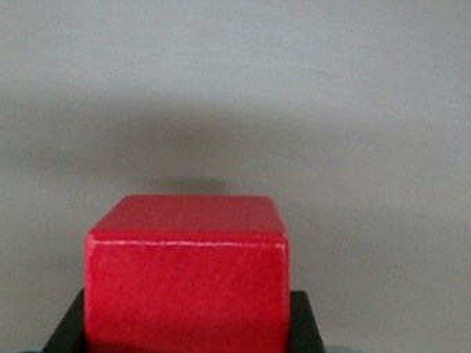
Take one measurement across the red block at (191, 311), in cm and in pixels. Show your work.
Actual size ≈ 5.0 cm
Edges: (85, 311), (288, 311)
Size in pixels = 288 − 85 = 203 px
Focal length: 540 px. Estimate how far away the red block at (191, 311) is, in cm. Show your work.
Distance = focal length × actual size ÷ size in pixels = 540 × 5.0 ÷ 203 = 13.3 cm
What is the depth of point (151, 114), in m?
0.237
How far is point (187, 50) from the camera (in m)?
0.236
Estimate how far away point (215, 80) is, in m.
0.238
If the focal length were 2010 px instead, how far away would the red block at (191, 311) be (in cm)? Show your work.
Distance = focal length × actual size ÷ size in pixels = 2010 × 5.0 ÷ 203 = 49.5 cm
